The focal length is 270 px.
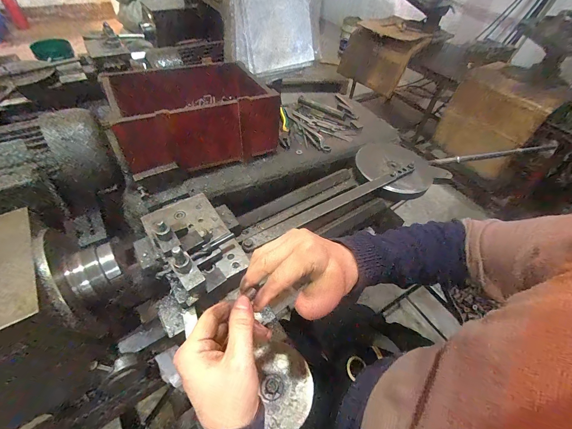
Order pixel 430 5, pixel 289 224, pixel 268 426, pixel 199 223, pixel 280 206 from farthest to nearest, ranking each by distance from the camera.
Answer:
1. pixel 430 5
2. pixel 280 206
3. pixel 289 224
4. pixel 199 223
5. pixel 268 426

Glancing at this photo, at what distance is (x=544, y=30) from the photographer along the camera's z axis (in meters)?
1.274

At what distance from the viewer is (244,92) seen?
0.811 meters

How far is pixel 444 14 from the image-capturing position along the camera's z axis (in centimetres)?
197.4

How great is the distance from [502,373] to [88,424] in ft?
1.535

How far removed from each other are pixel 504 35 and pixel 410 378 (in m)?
2.778

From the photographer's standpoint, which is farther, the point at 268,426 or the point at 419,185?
the point at 419,185

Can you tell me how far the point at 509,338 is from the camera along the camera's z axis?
212mm

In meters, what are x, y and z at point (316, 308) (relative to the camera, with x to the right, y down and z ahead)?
(0.028, 0.083, 0.240)

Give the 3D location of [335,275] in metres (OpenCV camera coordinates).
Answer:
(0.045, 0.056, 0.248)

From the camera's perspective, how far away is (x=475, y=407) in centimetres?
19.6

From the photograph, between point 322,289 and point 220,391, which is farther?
point 322,289

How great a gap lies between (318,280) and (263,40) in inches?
31.46

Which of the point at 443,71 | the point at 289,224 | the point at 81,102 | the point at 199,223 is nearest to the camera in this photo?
the point at 199,223

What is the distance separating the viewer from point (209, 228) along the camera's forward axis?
1.457ft

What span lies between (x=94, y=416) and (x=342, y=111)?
92.8 cm

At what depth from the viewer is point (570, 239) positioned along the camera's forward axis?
0.238m

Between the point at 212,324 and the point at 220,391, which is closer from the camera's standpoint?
the point at 220,391

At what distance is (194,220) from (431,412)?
39.2cm

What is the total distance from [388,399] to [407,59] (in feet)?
8.033

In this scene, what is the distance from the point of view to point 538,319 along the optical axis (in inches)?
8.04

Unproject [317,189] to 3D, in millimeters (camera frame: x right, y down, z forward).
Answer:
(76, -60, 638)

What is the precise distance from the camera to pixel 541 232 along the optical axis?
0.877ft
